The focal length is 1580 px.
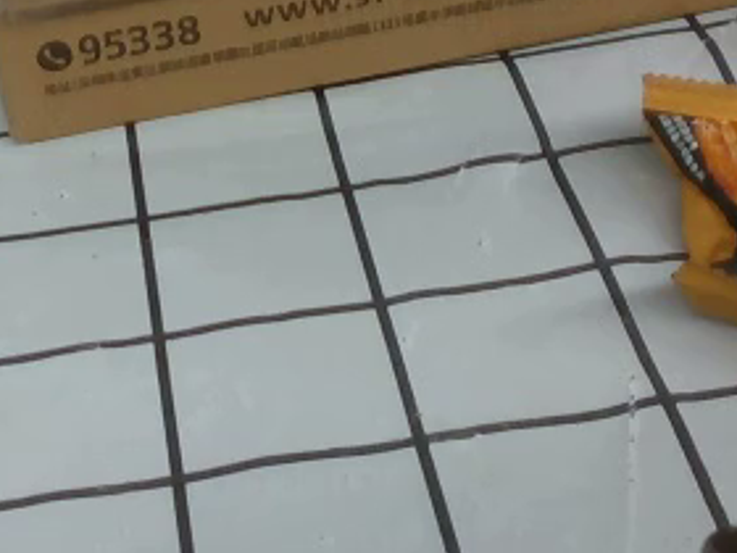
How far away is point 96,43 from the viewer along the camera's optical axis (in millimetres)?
375

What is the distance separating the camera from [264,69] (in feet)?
1.294

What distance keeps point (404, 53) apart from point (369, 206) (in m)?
0.051

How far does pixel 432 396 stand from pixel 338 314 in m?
0.032

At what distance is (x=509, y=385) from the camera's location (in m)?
0.329

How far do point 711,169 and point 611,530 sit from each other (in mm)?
85

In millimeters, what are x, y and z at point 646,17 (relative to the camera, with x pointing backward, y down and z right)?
(-416, -66, 70)

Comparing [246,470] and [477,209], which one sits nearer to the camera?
[246,470]

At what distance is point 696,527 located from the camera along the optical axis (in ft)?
0.987

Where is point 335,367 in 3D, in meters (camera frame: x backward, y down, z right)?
(-0.334, 0.019, -0.007)

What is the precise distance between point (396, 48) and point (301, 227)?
0.201ft

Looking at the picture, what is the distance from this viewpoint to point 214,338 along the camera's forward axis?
34.2 cm

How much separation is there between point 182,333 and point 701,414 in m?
0.108

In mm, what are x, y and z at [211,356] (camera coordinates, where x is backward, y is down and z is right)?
(-337, 17, -33)

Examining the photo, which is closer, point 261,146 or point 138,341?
point 138,341

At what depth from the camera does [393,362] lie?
13.18 inches

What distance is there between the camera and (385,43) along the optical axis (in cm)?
39.8

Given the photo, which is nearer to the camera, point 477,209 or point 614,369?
point 614,369

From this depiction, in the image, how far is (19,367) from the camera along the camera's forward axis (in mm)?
337

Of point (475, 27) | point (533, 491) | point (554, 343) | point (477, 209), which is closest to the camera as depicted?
point (533, 491)

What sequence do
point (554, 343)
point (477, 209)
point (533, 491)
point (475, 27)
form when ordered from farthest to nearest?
point (475, 27) → point (477, 209) → point (554, 343) → point (533, 491)

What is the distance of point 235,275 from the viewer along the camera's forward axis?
1.170 feet

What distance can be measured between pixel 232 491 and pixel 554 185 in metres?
0.113
